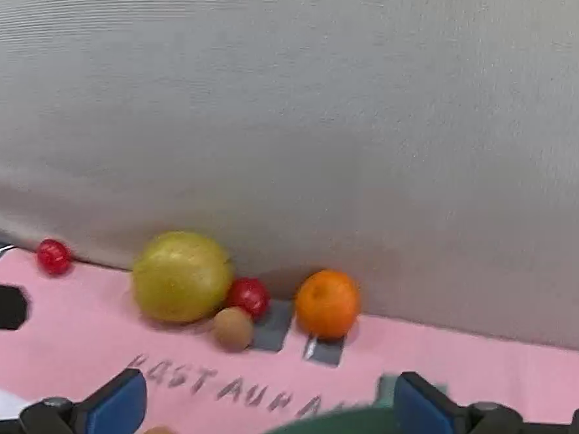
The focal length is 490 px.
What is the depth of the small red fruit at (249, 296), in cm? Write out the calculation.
True size: about 3.0 cm
Edge pixels: (231, 286), (268, 306)
Size in the image = sqrt((268 - 231)^2 + (306 - 286)^2) = 42 px
Distance = focal length * true size / size in the image = 490 * 3.0 / 42 = 35.0 cm
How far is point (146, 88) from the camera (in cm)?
31.8
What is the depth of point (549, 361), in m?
0.309
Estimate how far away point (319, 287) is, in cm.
32.9
